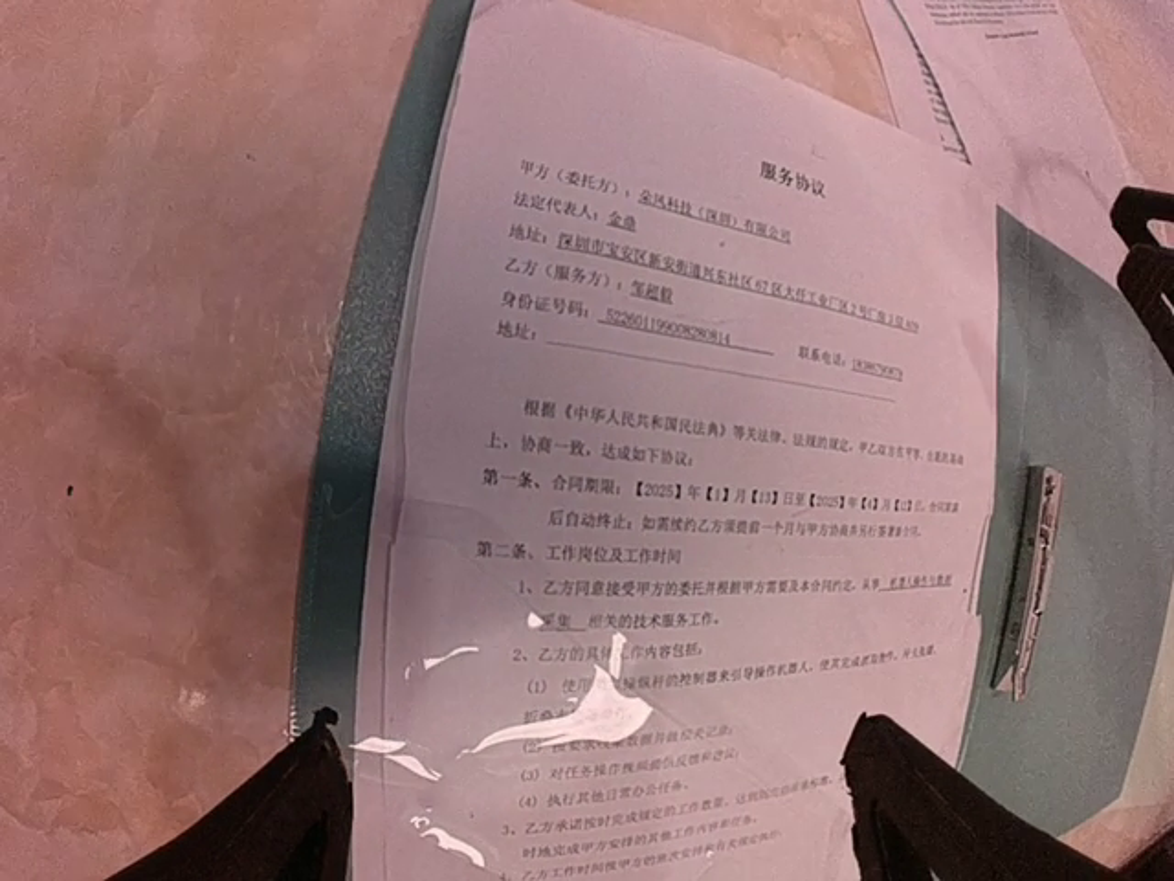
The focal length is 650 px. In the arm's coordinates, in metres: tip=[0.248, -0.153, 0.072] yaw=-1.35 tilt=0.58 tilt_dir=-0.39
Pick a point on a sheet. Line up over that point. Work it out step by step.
Sheet: pixel (686, 481)
Going straight down, the gripper lands at: (502, 649)
Gap right in the picture ≈ 0.053 m
Gap up in the picture ≈ 0.039 m
Picture right, in the arm's axes = (cos(yaw), sin(yaw)) = (cos(-1.35), sin(-1.35)) = (0.219, -0.976)
Picture up, in the arm's axes = (-sin(yaw), cos(yaw)) = (0.976, 0.219)
Move = gap right × picture right + gap up × picture up = 0.053 × (0.219, -0.976) + 0.039 × (0.976, 0.219) = (0.050, -0.043) m
Target = tip + move = (0.248, -0.153) + (0.050, -0.043) = (0.298, -0.196) m
Distance to move = √(0.050² + (-0.043)²) = 0.066 m
Lined up already (within 0.02 m)? 0.066 ≥ 0.02, so no
